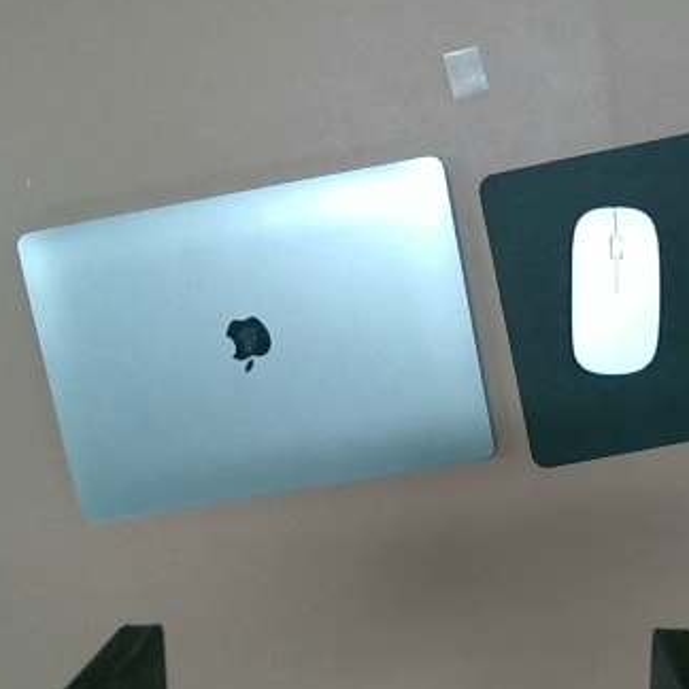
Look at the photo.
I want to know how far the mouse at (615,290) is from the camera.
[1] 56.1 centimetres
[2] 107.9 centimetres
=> [1]
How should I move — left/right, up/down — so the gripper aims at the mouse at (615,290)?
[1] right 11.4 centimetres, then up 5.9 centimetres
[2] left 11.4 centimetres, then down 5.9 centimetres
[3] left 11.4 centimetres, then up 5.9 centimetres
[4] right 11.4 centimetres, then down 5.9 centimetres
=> [1]
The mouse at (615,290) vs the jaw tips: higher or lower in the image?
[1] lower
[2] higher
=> [2]
